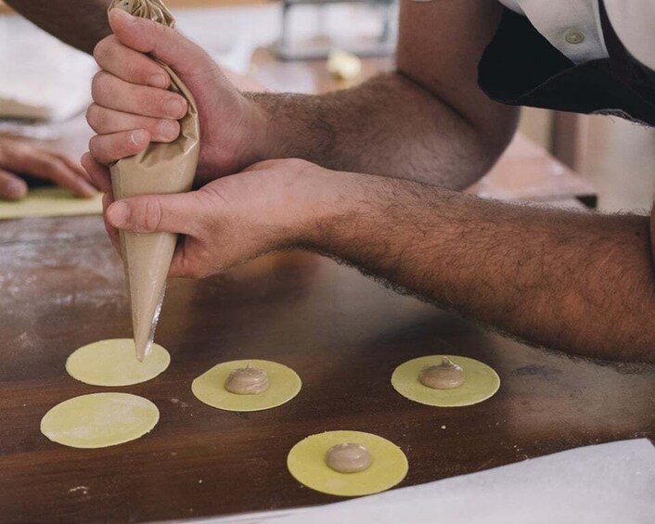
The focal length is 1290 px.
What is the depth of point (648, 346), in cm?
86.3
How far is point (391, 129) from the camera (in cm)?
113.4
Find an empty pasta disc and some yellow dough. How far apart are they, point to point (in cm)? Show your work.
Empty pasta disc: at (99, 420), depth ≈ 82.7 cm
Yellow dough: at (347, 482), depth ≈ 77.3 cm
Difference in the image plane ≈ 16.1 cm
Depth difference = 82.7 - 77.3 = 5.4 cm
Straight-line distance = √(difference in the image plane² + depth difference²) = √(16.1² + 5.4²) = 17.0 cm
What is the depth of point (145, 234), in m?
0.851
